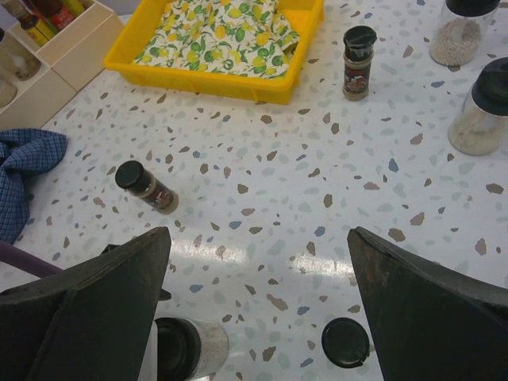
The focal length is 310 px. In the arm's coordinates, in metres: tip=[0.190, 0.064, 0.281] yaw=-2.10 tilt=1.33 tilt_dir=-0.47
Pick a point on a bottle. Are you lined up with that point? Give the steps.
Bottle: at (466, 19)
Where the gripper would land if it went straight down: (312, 301)
Offset right in the image ~ 0.232 m
Offset up in the image ~ 0.336 m
Image right, in the arm's axes = (cos(yaw), sin(yaw)) = (cos(-2.10), sin(-2.10)) = (-0.505, -0.863)
Image up, in the arm's axes = (-sin(yaw), cos(yaw)) = (0.863, -0.505)
Move = offset right * image right + offset up * image up = 0.232 * (-0.505, -0.863) + 0.336 * (0.863, -0.505) = (0.173, -0.370) m
Goal = tip + move = (0.190, 0.064) + (0.173, -0.370) = (0.363, -0.306) m
Length of the move = sqrt(0.173**2 + (-0.370)**2) = 0.408 m
Lined up (within 0.02 m)? 0.408 >= 0.02, so no
